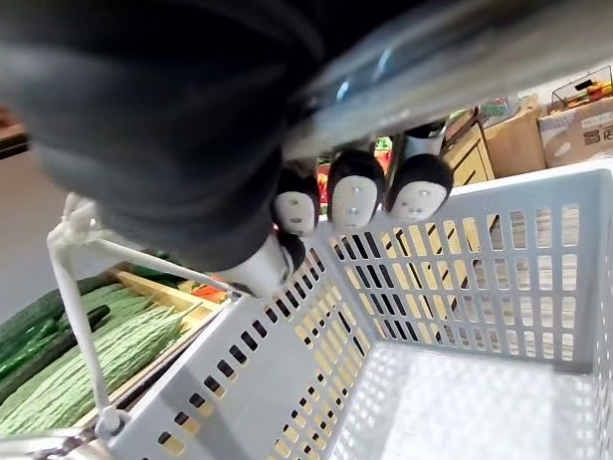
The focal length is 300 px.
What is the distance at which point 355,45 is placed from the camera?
0.056 m

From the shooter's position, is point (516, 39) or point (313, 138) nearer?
point (516, 39)

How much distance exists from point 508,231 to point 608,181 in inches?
2.50

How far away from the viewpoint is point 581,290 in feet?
0.720

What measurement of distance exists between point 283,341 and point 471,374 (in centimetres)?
18.8

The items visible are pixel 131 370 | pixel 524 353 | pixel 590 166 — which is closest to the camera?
pixel 590 166

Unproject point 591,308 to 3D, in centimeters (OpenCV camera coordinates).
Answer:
(21.1, 5.8, 22.2)

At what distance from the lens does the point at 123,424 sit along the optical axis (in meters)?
0.170

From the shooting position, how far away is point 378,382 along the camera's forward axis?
12.86 inches

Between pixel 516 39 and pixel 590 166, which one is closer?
pixel 516 39

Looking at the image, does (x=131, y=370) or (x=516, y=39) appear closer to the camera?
(x=516, y=39)

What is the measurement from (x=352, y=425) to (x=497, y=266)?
0.694 feet

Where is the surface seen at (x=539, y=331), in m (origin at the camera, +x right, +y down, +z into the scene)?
(0.200, 0.087, 0.256)

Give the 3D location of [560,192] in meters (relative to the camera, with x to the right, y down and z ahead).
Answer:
(0.160, -0.023, 0.193)

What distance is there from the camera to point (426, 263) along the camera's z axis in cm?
31.1

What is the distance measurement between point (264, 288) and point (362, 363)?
29.5 cm

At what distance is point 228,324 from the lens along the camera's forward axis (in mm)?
232

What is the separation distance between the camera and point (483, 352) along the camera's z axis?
0.974 ft

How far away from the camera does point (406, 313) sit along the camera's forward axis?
31.9 centimetres

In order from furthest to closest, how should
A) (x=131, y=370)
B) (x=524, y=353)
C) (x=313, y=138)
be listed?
(x=131, y=370)
(x=524, y=353)
(x=313, y=138)

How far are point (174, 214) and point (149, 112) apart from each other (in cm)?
2.3

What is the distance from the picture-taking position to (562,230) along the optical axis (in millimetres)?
204

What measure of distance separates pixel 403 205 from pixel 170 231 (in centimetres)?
7.1
